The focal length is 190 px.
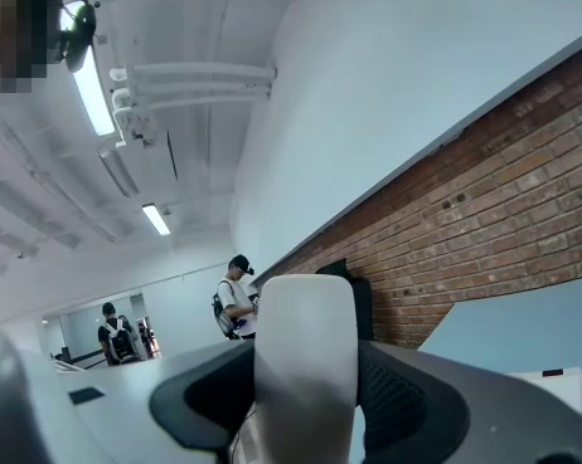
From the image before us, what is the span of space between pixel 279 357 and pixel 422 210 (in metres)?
0.957

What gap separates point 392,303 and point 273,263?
1639 mm

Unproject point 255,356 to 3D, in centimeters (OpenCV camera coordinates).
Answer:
(-1.9, 6.1, 8.3)

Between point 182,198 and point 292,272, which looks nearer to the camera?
point 292,272

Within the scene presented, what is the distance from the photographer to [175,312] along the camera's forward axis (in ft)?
11.705

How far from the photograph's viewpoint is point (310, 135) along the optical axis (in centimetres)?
122.8

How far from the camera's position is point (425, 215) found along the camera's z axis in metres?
0.776

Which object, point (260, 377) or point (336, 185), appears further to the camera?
point (336, 185)

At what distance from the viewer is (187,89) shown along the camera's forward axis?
1305mm

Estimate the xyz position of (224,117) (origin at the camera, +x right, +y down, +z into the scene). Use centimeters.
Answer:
(-78.6, -133.9, 205.2)

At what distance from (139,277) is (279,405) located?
4.887 metres

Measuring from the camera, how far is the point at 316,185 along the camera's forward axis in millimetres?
1286

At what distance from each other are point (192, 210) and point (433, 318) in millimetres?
4183

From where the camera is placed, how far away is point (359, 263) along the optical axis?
123.8 cm

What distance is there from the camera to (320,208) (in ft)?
4.265

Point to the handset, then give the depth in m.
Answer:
(306, 389), 0.071 m

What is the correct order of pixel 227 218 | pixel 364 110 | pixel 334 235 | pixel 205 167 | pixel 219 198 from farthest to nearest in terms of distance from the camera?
pixel 227 218 > pixel 219 198 > pixel 205 167 > pixel 334 235 > pixel 364 110

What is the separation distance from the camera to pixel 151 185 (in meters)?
2.133
